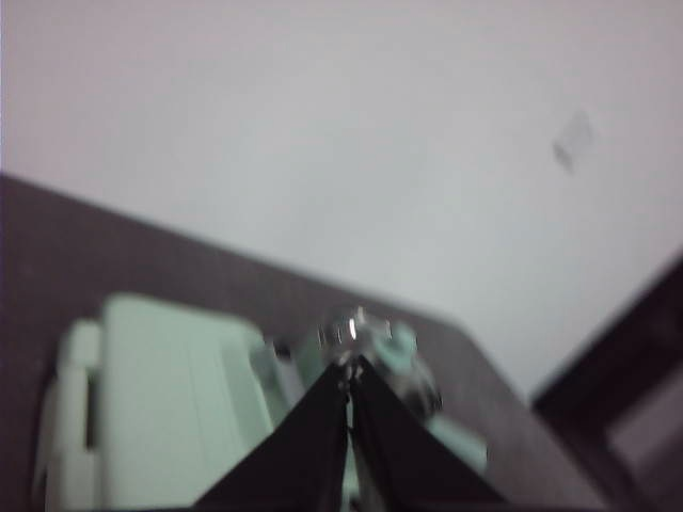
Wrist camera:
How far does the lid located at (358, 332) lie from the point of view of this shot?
Roughly 55.5 cm.
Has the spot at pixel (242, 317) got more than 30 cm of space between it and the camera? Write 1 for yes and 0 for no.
1
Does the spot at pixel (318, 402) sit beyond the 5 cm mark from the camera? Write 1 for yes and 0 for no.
1
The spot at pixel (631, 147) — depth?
Roughly 106.7 cm.
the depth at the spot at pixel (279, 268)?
Roughly 90.3 cm.
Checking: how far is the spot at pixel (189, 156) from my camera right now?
Roughly 72.5 cm.
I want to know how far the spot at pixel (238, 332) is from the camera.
Roughly 51.4 cm.
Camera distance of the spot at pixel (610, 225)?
Roughly 121.2 cm.
